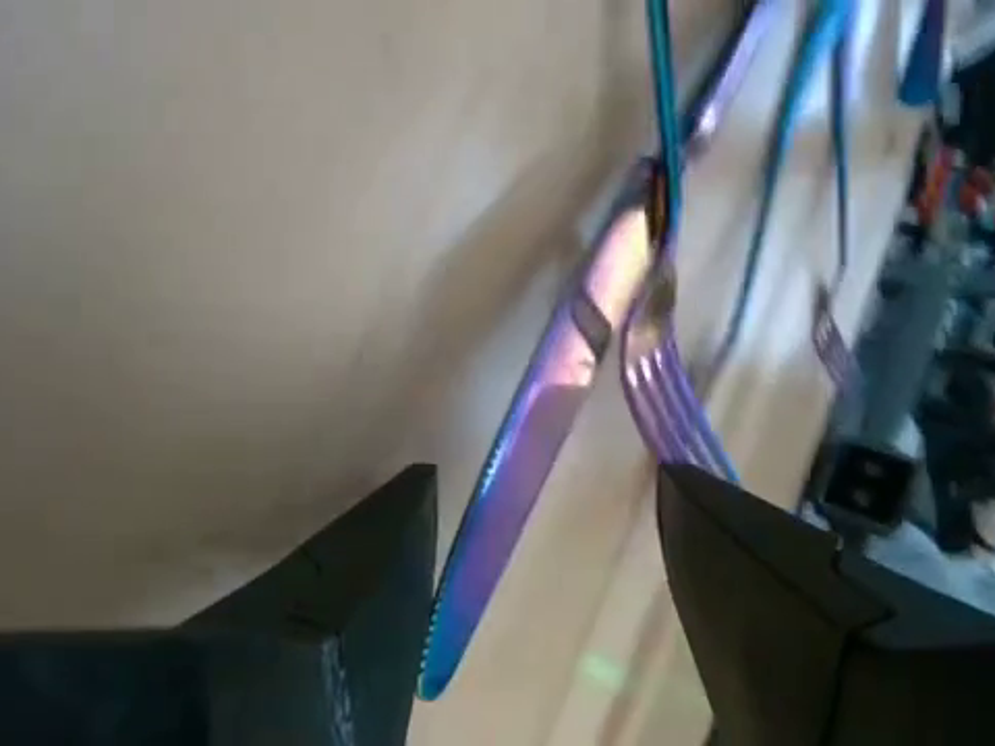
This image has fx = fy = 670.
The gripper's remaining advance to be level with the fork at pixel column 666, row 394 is 0.07 metres.
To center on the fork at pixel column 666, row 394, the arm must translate right.
